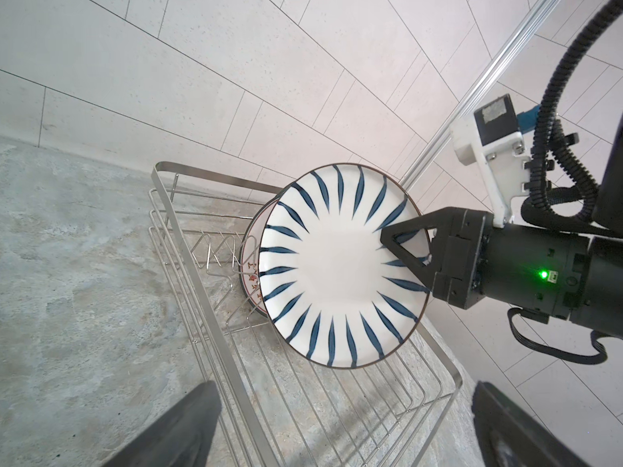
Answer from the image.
In the photo, does the dish rack at pixel [302, 412] need to be moved right or left to come in line with the stationary gripper?
A: right B: left
-> A
Using the dish rack at pixel [302, 412] as the anchor, which vertical direction in the image is the blue-striped plate at pixel [345, 301]? Pick up or down.
A: down B: up
-> B
